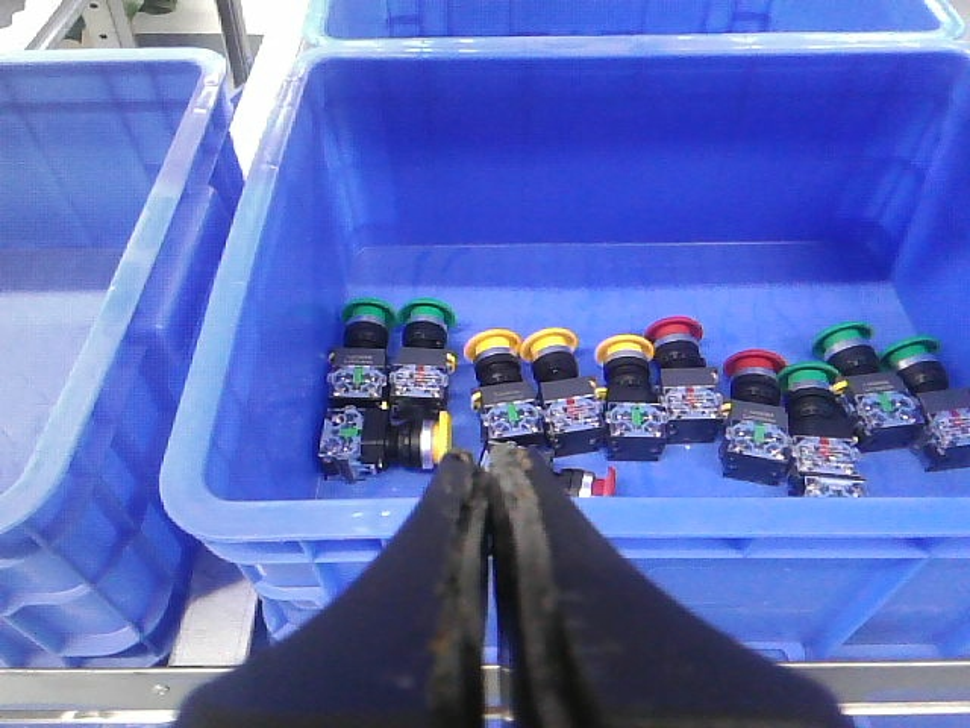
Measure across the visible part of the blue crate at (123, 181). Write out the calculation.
True size ≈ 34.7 cm
Opposite edges: (120, 52), (120, 663)
Size in the image = 663 - 52 = 611 px
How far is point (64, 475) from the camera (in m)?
0.274
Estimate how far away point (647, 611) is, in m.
0.075
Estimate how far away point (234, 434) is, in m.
0.305
